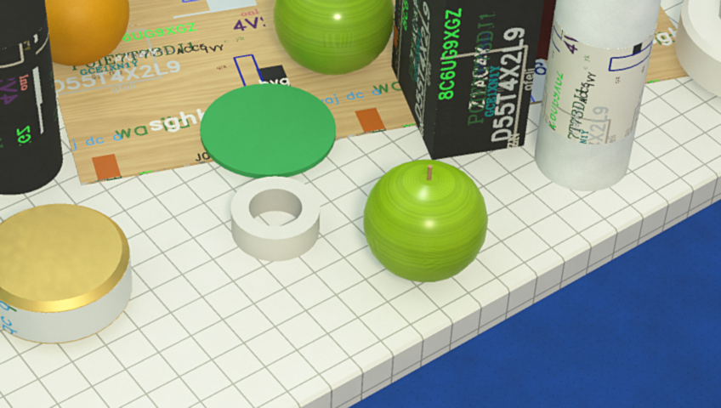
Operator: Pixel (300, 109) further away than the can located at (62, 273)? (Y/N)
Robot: Y
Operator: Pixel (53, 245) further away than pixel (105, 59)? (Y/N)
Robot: N
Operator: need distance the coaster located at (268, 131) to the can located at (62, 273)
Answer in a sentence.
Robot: The estimated distance from the can located at (62, 273) to the coaster located at (268, 131) is 19.1 centimetres.
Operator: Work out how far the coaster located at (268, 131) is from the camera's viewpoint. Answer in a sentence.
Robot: The camera depth at the coaster located at (268, 131) is 110.9 centimetres.
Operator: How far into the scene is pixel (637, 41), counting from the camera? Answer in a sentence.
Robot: The camera sees pixel (637, 41) at a depth of 101.0 centimetres.
